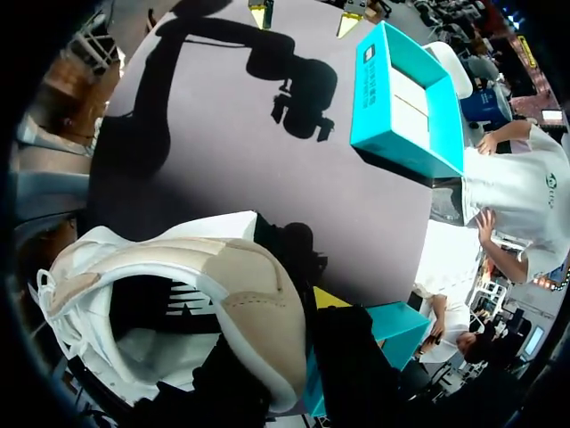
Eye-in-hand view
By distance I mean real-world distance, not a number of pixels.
The point at (296, 94) lies at a distance from the point at (288, 208) of about 0.255 meters.
The camera is separated from the point at (436, 164) by 0.337 meters.
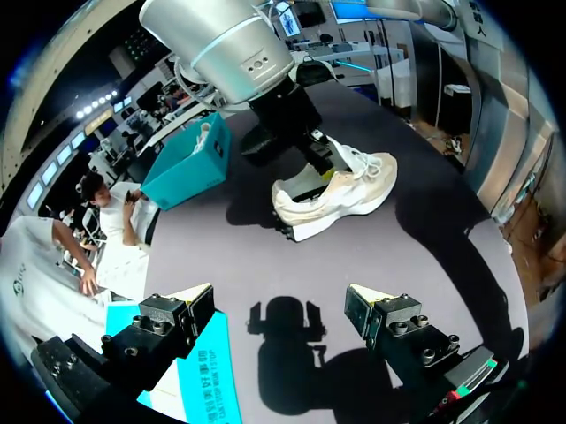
The point at (345, 184) lies at a distance from the point at (280, 97) of about 0.182 meters.
The camera is separated from the point at (263, 343) by 0.278 meters.
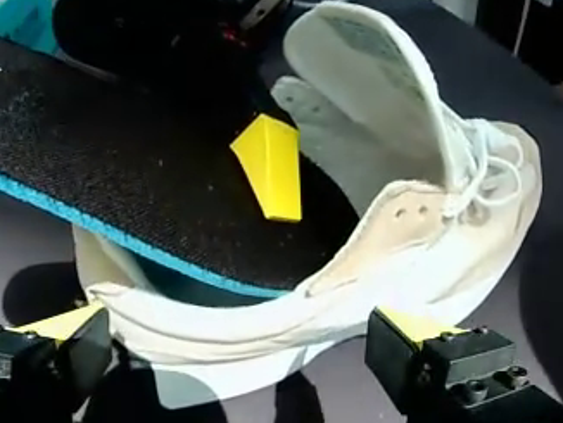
The point at (494, 73) lies at a distance from the point at (548, 270) of about 0.260 meters.
The camera is separated from the point at (168, 318) by 0.122 meters.
